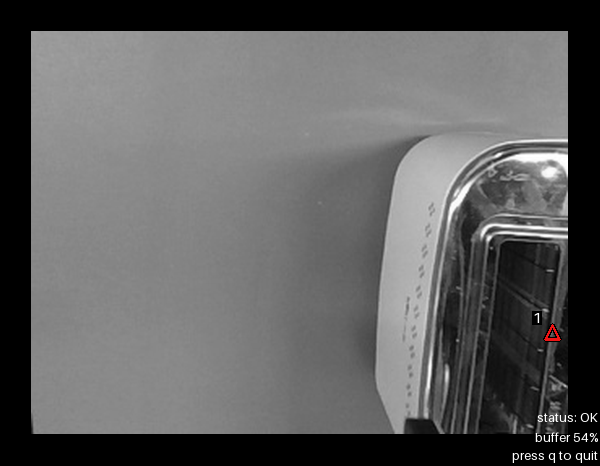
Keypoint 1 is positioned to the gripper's right.
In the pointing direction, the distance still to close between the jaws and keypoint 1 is 19 centimeters.
